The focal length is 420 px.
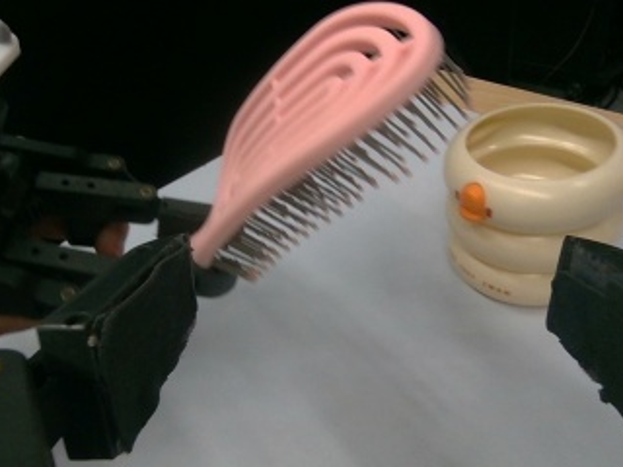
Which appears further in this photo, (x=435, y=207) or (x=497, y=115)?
(x=435, y=207)

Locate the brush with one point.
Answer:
(326,127)

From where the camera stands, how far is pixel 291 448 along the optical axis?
242 mm

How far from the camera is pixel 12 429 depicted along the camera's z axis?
0.051m

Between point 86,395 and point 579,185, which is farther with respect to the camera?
point 579,185

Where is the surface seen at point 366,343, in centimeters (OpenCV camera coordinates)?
(3.7, 7.3, 27.8)

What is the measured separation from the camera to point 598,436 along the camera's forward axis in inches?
8.08

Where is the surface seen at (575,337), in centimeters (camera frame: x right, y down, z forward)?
(5.2, 2.1, 8.1)

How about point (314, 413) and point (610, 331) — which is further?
point (314, 413)

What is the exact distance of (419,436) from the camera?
0.228 metres

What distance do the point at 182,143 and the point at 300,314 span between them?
35.98 inches

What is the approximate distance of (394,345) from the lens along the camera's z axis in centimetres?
27.2

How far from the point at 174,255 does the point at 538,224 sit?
19.4 centimetres

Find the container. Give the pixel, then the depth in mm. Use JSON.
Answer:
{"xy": [542, 195], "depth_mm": 206}

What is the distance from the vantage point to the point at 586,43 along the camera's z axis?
50.89 inches

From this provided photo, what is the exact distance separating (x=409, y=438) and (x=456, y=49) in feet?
5.099

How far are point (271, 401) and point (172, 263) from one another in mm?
210

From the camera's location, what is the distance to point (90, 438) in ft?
0.217

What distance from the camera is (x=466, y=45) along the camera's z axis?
1469mm
